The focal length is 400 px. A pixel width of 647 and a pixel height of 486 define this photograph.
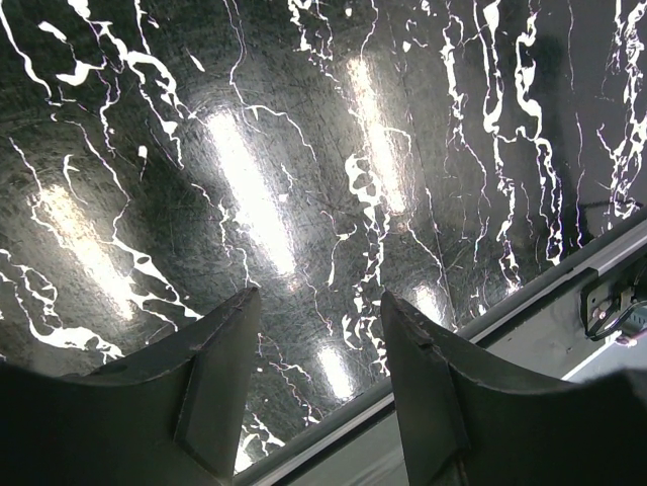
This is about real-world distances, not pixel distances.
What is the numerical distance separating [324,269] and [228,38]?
0.542ft

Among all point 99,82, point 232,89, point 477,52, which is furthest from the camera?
point 477,52

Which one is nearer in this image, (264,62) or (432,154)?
(264,62)

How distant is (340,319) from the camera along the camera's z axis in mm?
319

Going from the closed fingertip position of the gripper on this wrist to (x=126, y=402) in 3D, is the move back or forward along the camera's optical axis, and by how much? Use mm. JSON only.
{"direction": "back", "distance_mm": 97}

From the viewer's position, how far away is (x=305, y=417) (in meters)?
0.335

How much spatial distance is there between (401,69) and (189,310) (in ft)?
0.732

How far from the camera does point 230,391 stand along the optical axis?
0.353 ft

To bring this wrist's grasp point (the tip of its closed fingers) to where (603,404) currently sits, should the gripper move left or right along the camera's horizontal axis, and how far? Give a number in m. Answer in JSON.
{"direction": "right", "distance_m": 0.028}

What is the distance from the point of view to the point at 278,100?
0.818ft

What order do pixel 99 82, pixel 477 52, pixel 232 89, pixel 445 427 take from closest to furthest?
pixel 445 427 < pixel 99 82 < pixel 232 89 < pixel 477 52

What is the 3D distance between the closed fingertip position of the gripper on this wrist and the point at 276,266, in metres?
0.137

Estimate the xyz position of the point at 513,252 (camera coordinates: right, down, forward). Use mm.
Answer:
(184, 6, 383)

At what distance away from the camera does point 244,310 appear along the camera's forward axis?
12.2 cm

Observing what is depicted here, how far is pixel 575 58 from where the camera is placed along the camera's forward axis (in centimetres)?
34.3

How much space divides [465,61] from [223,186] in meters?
0.205

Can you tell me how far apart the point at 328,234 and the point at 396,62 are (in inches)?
5.13

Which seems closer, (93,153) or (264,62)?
(93,153)

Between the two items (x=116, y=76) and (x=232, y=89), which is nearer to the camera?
(x=116, y=76)

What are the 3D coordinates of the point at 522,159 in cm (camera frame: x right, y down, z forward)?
(17.7, -7.8, 35.2)

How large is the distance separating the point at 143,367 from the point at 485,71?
32.6 centimetres

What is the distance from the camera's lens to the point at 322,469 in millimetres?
359

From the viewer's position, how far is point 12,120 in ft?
0.648

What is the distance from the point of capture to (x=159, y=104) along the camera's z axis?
22.2cm

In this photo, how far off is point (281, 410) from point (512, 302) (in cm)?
25.8

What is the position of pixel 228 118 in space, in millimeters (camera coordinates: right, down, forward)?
(-59, -78, 240)

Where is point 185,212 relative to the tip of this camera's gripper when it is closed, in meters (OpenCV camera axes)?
(-0.085, -0.041, 0.096)
